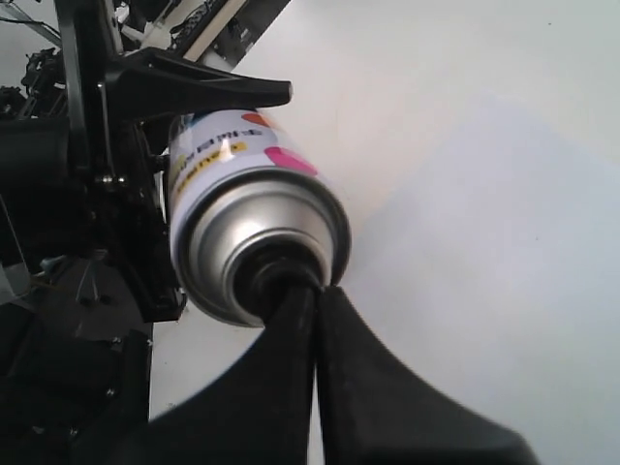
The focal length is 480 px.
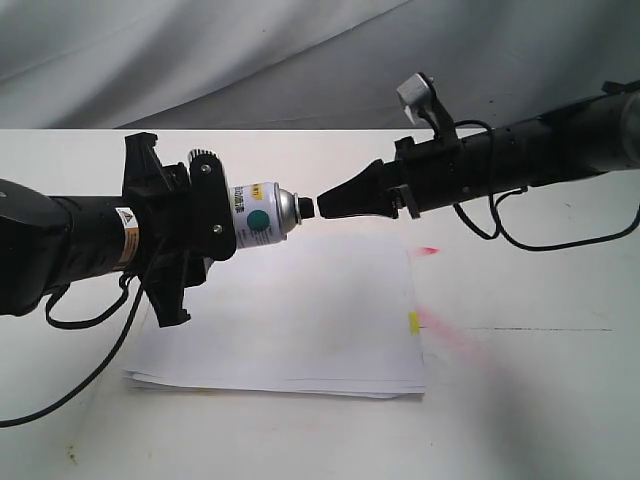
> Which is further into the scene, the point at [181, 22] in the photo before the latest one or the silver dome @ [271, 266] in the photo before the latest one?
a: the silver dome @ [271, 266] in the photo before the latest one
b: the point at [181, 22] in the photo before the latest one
b
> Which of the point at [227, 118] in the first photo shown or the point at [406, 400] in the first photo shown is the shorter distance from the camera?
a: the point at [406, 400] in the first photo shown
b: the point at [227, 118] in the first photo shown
a
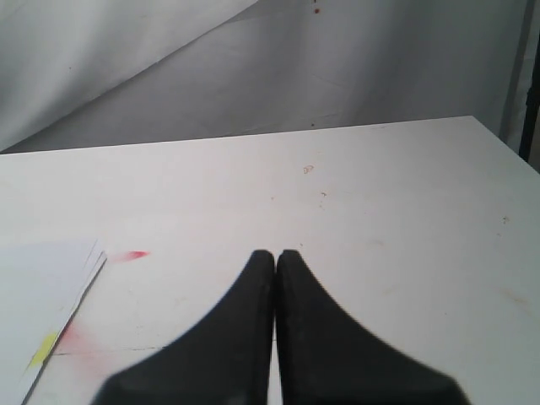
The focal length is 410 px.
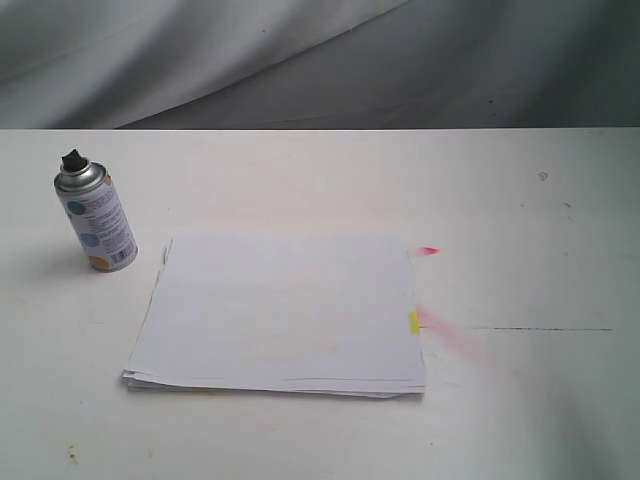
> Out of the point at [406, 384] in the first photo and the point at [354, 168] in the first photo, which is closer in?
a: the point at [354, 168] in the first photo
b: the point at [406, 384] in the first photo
b
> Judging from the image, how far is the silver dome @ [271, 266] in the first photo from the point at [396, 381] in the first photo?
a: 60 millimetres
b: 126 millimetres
a
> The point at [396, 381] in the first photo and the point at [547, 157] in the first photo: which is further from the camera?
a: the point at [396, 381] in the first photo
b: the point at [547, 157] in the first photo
b
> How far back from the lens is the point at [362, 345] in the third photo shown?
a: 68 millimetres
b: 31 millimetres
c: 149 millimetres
a
